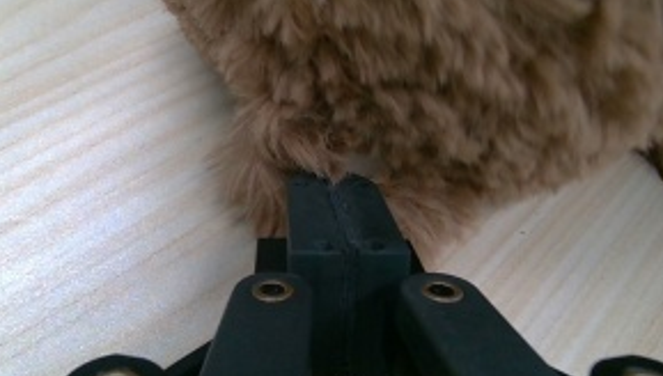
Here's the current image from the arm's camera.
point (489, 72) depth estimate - 10 cm
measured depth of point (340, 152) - 10 cm
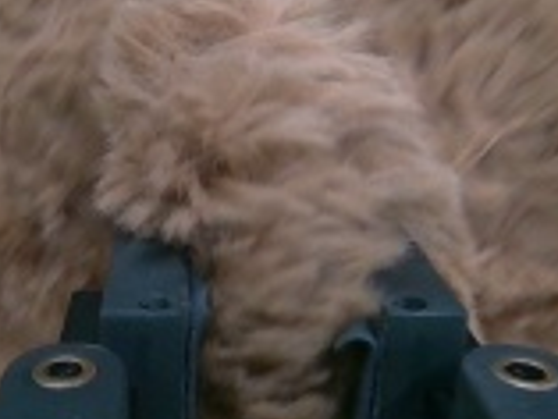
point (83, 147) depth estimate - 11 cm
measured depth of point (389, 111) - 10 cm
